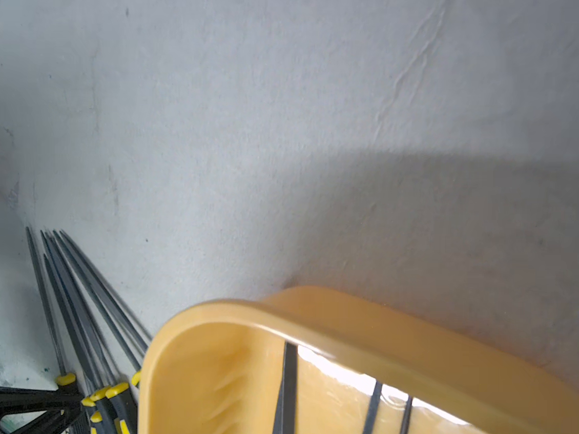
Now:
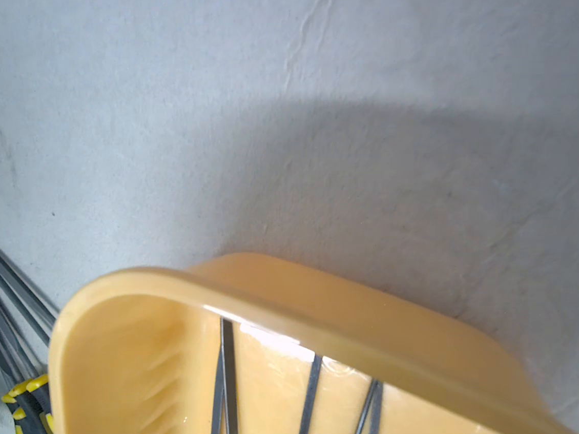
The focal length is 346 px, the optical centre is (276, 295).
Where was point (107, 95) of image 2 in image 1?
[207, 140]
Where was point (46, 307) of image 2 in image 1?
[130, 322]
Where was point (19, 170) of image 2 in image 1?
[121, 201]
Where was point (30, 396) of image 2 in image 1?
[108, 402]
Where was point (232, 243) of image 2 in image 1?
[310, 276]
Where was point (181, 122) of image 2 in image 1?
[271, 165]
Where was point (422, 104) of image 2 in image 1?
[514, 156]
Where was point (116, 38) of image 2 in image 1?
[219, 92]
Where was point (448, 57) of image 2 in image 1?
[544, 113]
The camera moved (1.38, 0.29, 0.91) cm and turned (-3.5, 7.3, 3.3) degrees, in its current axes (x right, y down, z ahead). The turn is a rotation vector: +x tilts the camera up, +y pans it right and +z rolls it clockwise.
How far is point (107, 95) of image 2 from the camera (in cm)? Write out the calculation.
Match in image 1: (207, 140)
Lens distortion: small, but non-square pixels can throw off triangulation
Estimated depth ~ 14.8 cm
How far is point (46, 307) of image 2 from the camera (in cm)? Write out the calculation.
Match in image 1: (130, 322)
Lens distortion: small
Corrected for the turn = (130, 322) rotated by (3.5, -7.3, -3.3) degrees = (77, 312)
Parallax in x = 77 - 46 = 31 px
Pixels from centre = 77 - 276 = -199 px
Depth = (focal length * move right - pixels from centre * move ahead) / parallax = (346 * 1.38 - (-199) * 0.91) / 31 = (477.48 - (-181.09)) / 31 = 658.57 / 31 = 21.2 cm
